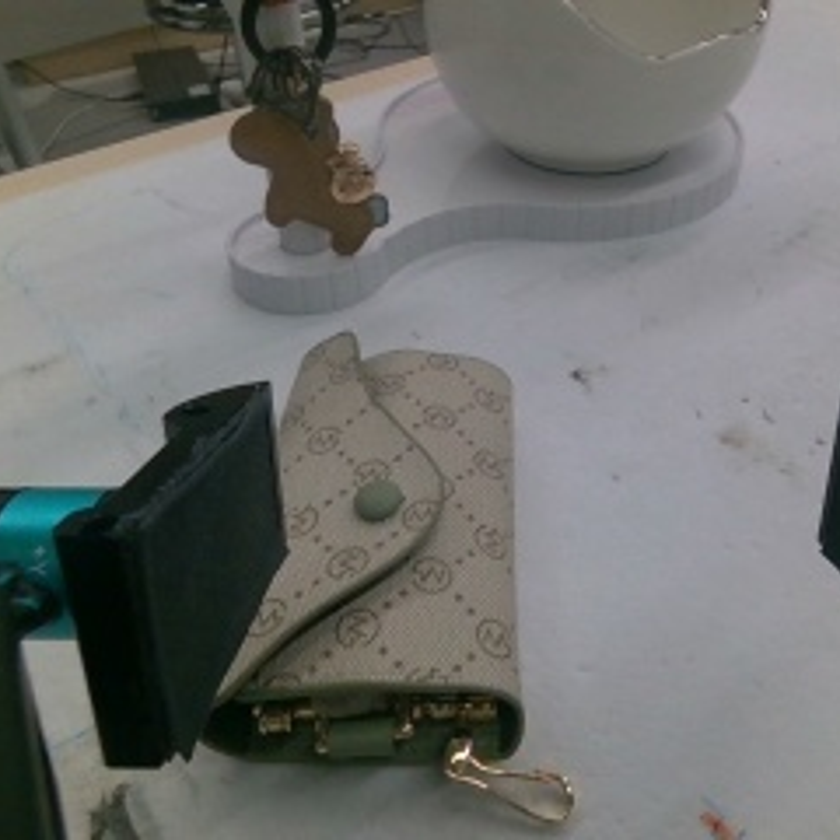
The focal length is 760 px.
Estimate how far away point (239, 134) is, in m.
0.238
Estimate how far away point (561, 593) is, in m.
0.182
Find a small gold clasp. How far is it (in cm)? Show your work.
Pixel: (484, 778)
Edge pixels: (451, 759), (571, 806)
Size in pixels = √((571 - 451)² + (806 - 759)²) = 129 px
True size ≈ 2.5 cm
Depth = focal length × true size / size in pixels = 760 × 2.5 / 129 = 14.7 cm
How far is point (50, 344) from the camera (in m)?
0.253
